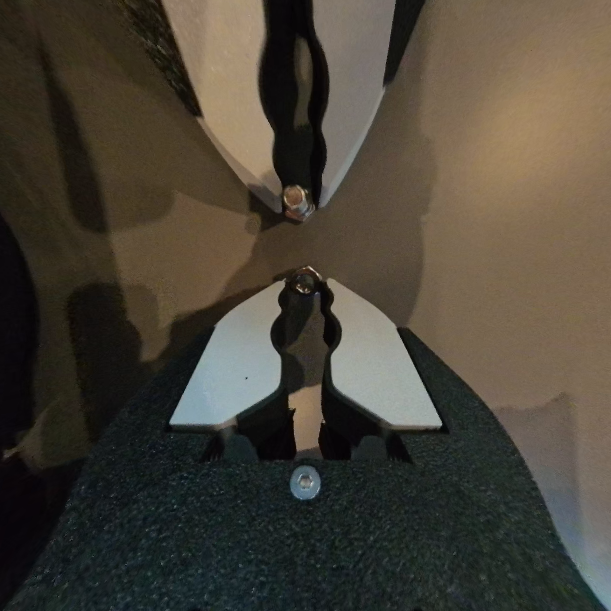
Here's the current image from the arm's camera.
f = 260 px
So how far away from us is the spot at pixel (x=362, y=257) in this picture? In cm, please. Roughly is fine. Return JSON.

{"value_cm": 15}

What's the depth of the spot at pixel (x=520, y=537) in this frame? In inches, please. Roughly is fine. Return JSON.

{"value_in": 2}

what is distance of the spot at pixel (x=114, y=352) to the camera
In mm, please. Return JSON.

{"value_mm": 177}

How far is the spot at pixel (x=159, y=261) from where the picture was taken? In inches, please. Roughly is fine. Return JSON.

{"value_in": 6}

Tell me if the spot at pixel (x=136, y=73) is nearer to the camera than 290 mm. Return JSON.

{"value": true}

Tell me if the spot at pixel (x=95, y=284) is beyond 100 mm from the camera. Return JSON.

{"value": true}

